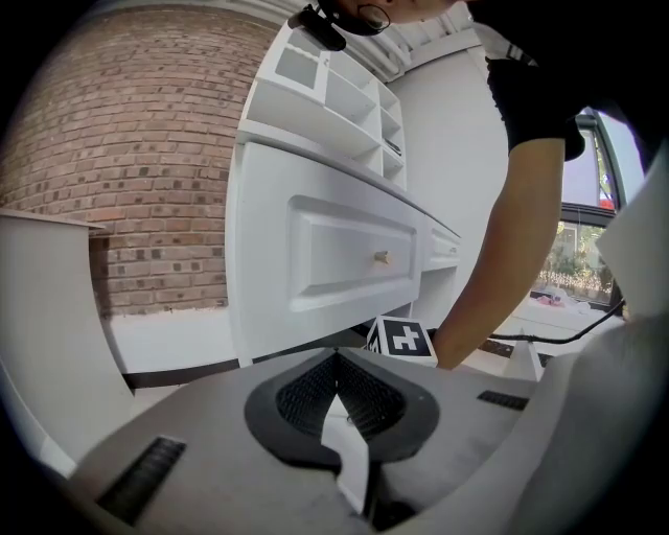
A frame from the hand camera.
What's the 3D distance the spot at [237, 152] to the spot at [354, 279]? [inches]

~8.9in

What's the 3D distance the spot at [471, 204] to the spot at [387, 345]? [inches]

~53.1in

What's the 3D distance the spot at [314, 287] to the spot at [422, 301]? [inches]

~48.6in

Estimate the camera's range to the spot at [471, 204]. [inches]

~36.7in

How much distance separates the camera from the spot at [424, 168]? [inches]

~45.8in

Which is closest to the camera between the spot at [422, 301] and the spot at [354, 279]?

the spot at [354, 279]

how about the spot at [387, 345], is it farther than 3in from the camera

yes

